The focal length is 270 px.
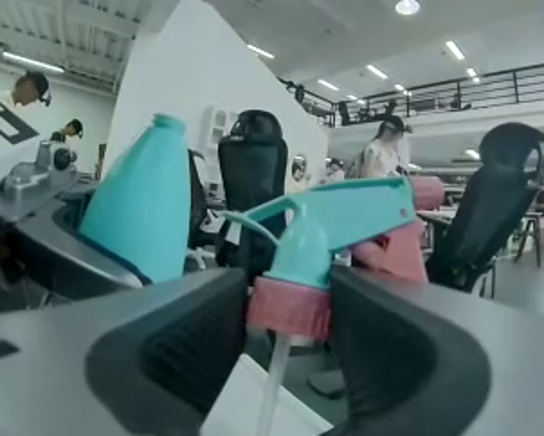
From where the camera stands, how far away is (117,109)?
262.4 cm

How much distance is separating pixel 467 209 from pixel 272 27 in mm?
7015

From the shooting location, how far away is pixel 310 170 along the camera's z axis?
5.579m

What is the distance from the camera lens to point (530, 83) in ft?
11.624

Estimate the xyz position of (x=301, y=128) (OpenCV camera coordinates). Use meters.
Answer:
(0.594, -1.755, 5.200)

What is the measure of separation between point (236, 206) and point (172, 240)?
4.026ft

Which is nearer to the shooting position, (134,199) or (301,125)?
(134,199)

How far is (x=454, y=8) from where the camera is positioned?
3.978m

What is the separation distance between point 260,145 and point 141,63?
2553 millimetres

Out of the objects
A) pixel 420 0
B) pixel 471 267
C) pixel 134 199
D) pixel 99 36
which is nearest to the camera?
pixel 134 199

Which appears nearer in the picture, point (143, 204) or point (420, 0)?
point (143, 204)

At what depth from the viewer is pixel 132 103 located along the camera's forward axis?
9.074ft

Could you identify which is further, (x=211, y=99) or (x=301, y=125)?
(x=301, y=125)

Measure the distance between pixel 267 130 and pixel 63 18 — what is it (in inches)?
143.00

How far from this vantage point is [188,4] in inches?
117.77

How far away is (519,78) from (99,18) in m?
7.234

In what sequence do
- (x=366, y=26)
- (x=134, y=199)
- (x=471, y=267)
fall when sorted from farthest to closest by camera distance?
(x=366, y=26), (x=471, y=267), (x=134, y=199)

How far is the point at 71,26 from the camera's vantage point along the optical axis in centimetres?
278.4

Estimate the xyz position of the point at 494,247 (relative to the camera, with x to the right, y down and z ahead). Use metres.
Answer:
(0.853, 0.168, 0.911)

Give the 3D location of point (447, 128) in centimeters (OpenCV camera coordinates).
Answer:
(380.4, -172.8, 499.1)

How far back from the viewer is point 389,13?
4951 millimetres

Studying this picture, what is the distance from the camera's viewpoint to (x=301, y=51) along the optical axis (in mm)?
6692

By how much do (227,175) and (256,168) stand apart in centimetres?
22.3
